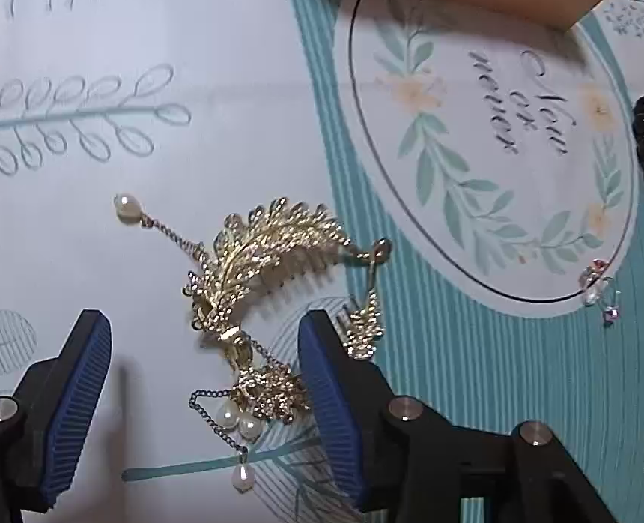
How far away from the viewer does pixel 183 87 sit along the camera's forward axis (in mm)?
158

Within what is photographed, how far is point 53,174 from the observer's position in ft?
0.459

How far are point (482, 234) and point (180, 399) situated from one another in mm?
136

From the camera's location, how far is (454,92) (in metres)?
0.196

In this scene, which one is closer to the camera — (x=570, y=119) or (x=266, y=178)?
(x=266, y=178)

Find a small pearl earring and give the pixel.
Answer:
(600, 293)

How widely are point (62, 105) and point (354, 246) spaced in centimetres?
12.0

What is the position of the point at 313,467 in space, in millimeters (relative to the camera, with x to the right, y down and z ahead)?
(0, 75, 157)

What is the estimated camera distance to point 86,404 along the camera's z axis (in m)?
0.096

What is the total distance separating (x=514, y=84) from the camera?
8.26 inches

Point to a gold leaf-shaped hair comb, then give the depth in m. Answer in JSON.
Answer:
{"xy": [271, 248], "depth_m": 0.147}

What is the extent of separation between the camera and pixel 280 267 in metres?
0.161

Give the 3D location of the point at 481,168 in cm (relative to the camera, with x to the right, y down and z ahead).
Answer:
(7.2, -3.8, 19.4)

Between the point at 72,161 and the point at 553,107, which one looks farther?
the point at 553,107

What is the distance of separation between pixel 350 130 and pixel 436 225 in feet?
0.169

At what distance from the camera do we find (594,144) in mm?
225

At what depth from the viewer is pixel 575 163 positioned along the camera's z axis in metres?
0.216

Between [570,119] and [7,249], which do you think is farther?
[570,119]

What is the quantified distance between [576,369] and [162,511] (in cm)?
19.3
